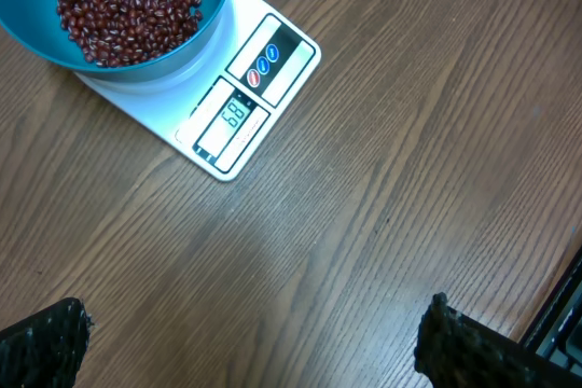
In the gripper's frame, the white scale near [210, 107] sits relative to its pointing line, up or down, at 0.8cm up.
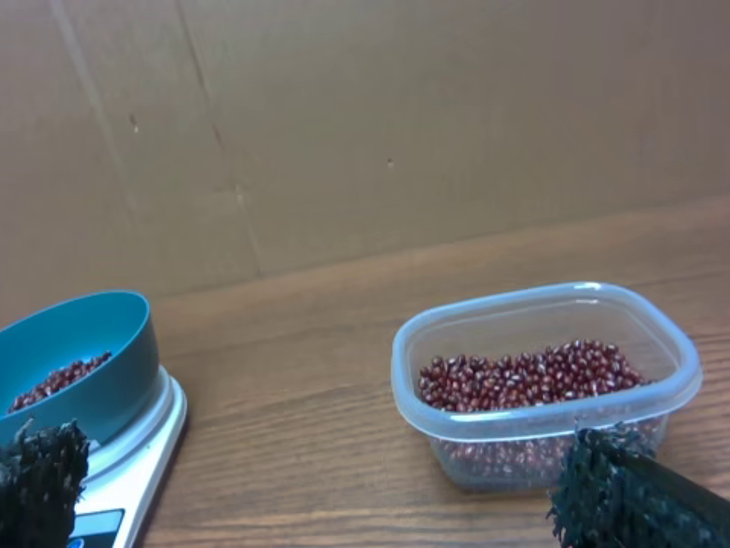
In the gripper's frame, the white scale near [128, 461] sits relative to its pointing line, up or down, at 19.9cm down.
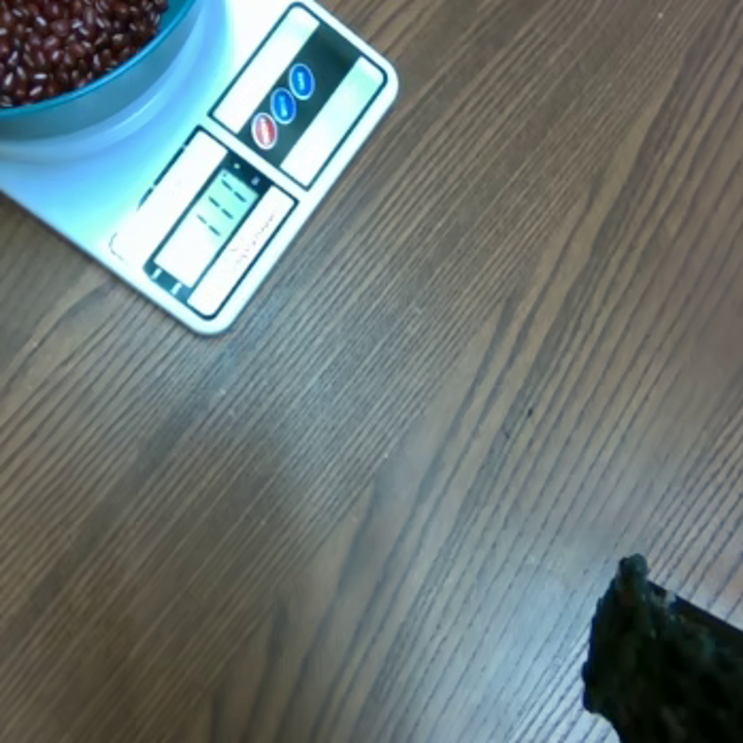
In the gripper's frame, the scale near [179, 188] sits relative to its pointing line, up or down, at 0.8cm up.
